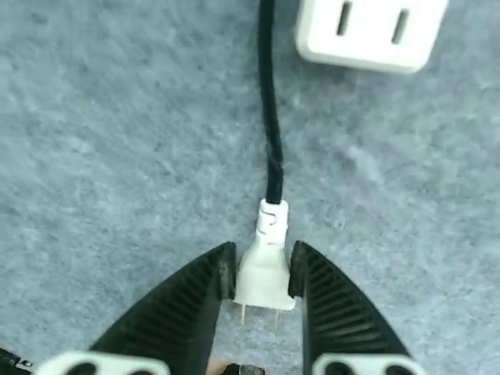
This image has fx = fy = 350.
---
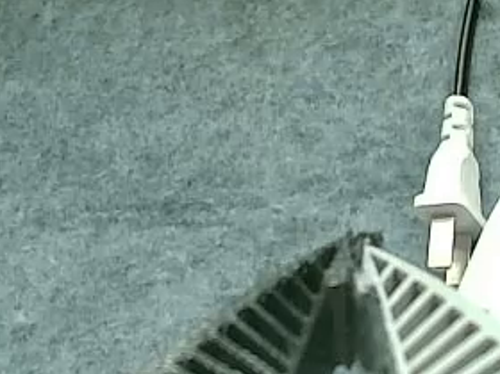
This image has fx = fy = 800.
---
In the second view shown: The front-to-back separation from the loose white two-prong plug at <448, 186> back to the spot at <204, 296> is 1.6 in.
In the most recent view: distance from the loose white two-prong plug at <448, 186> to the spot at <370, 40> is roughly 2.6 in
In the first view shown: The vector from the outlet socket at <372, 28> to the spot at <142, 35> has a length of 2.4 in.
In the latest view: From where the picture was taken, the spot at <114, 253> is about 10.1 in away.
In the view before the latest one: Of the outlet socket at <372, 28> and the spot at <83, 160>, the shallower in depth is the outlet socket at <372, 28>.
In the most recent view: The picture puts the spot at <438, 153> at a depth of 8.2 in.
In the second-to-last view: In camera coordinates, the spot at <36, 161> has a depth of 4.6 in.
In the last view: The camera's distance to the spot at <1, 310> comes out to 10.5 in.
